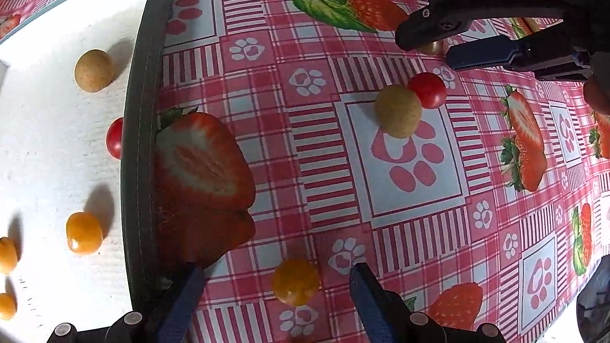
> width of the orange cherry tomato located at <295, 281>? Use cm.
roughly 2.2 centimetres
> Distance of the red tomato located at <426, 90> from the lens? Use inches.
About 4.5 inches.
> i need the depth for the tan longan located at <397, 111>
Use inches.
Close to 4.3 inches.
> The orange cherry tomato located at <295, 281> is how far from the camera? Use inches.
It's about 4.2 inches away.
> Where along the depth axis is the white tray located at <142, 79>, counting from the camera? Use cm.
Looks like 10.2 centimetres.
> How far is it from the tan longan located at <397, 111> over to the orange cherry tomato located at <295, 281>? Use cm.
roughly 9.1 centimetres
